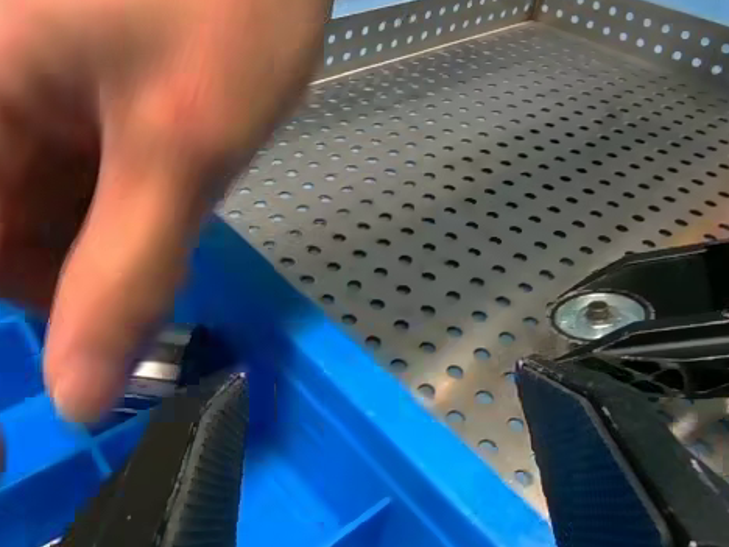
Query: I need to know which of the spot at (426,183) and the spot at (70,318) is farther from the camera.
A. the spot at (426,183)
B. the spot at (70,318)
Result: A.
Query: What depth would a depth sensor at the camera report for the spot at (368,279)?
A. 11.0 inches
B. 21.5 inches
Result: A.
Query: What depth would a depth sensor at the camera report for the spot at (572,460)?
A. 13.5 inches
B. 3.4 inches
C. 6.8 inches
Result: B.
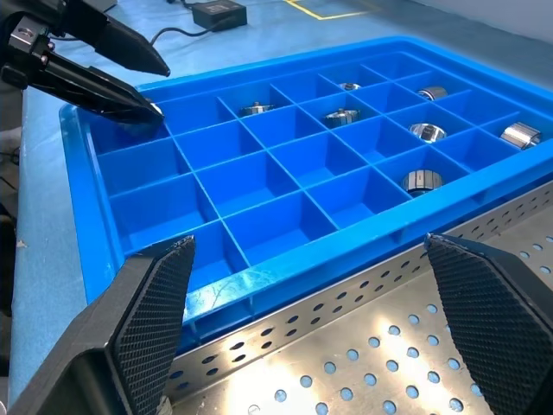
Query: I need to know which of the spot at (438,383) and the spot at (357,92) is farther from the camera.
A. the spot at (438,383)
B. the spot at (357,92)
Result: B.
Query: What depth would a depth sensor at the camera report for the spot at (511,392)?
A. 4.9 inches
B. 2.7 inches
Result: B.
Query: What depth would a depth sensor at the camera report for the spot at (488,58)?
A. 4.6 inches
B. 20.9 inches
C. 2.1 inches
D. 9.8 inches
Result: B.
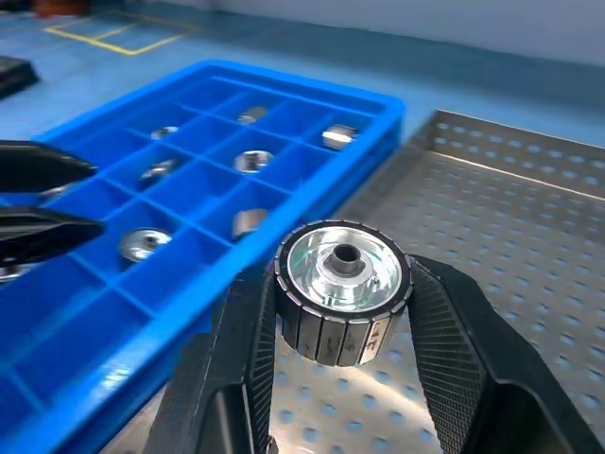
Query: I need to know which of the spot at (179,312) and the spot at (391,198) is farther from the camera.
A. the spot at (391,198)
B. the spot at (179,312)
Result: A.
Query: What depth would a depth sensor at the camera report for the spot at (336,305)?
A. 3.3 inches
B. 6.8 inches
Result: A.
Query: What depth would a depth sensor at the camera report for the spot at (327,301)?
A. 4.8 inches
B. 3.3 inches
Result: B.
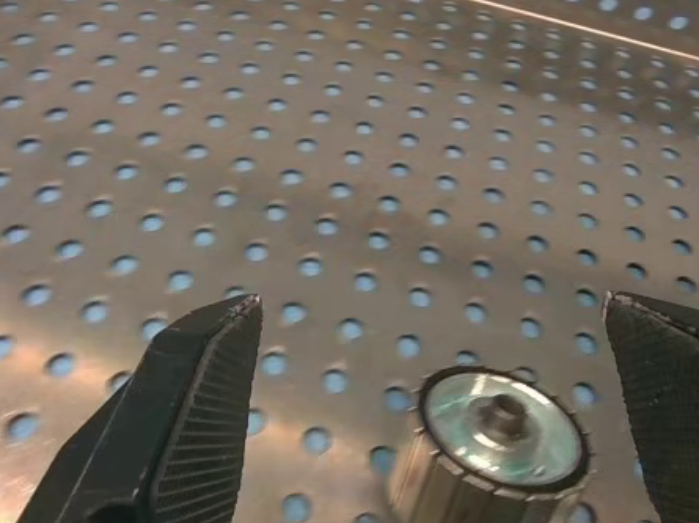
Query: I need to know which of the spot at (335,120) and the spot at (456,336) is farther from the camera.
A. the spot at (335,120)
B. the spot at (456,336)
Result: A.
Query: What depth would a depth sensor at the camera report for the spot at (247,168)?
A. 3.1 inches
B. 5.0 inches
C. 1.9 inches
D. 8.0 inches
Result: D.
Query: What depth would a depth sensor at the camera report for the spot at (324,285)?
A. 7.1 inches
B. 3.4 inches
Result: A.
